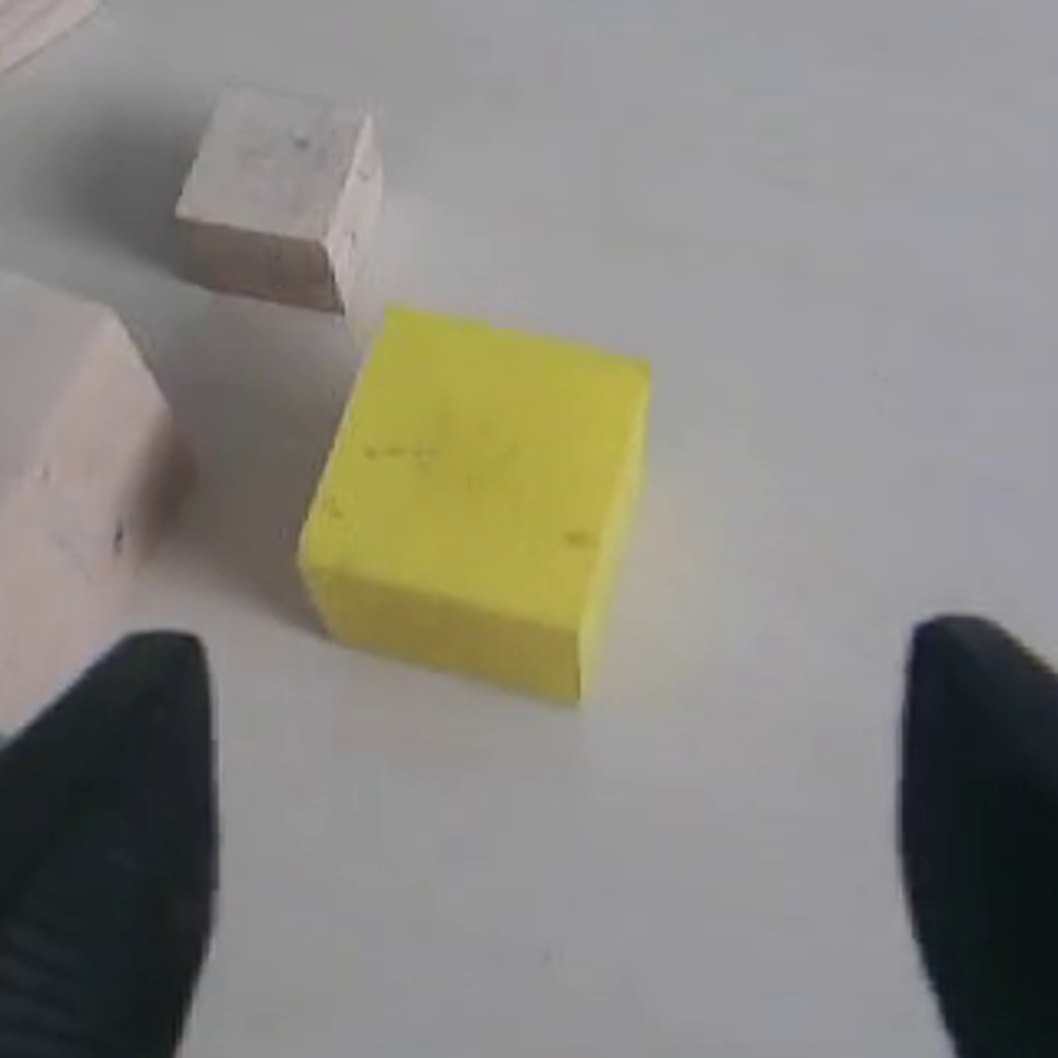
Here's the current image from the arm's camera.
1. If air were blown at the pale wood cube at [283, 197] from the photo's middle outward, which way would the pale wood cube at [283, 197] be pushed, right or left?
left
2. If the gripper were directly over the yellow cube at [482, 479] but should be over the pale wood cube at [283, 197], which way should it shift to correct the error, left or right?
left
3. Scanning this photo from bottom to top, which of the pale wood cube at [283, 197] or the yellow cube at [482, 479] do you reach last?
the pale wood cube
